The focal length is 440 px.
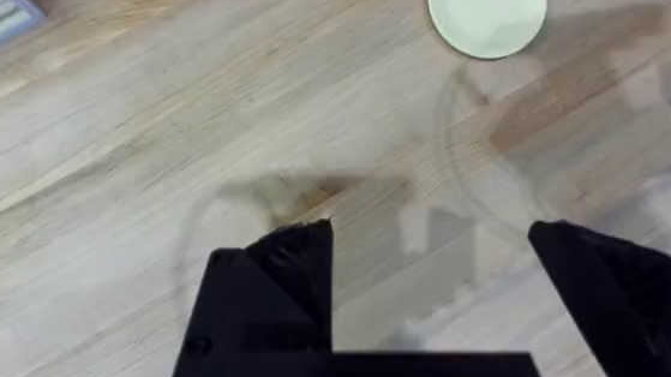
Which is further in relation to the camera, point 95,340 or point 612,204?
point 612,204

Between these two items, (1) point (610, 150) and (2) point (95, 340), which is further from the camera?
(1) point (610, 150)

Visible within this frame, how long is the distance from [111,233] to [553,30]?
0.462 metres

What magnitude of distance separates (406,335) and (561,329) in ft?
0.484

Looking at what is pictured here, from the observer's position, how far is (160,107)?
1.331 feet

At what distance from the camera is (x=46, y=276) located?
1.270ft

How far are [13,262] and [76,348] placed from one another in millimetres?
95

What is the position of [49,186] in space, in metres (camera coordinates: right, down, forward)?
(-0.259, -0.002, 0.394)

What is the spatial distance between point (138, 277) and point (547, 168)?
15.58 inches

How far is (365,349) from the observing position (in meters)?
0.399

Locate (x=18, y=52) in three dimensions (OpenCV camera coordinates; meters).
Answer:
(-0.291, -0.125, 0.402)

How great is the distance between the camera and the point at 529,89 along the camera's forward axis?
0.427m

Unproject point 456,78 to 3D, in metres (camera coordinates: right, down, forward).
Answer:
(0.117, -0.105, 0.424)

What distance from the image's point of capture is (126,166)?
15.73 inches

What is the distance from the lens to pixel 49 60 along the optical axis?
40.3cm

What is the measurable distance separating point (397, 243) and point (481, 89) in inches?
6.65

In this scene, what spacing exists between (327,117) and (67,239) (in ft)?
0.853

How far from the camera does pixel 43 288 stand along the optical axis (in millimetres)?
386

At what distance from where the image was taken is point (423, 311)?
40.4 cm

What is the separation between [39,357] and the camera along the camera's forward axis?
381mm

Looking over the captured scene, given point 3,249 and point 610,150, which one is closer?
point 3,249
